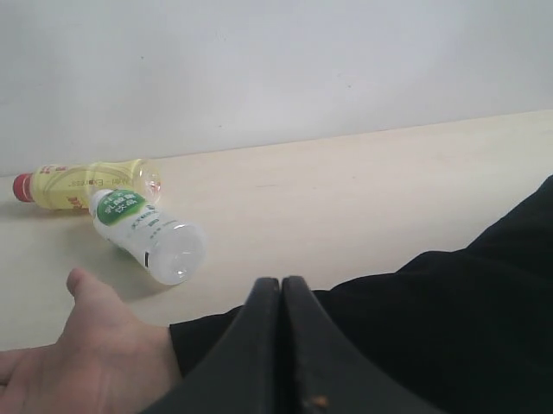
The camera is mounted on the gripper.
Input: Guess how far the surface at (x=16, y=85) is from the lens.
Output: around 25.3 in
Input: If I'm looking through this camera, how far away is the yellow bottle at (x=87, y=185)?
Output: around 20.6 in
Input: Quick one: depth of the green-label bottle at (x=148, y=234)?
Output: around 15.4 in
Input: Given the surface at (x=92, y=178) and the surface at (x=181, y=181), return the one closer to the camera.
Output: the surface at (x=92, y=178)
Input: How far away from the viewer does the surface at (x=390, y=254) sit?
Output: around 16.8 in
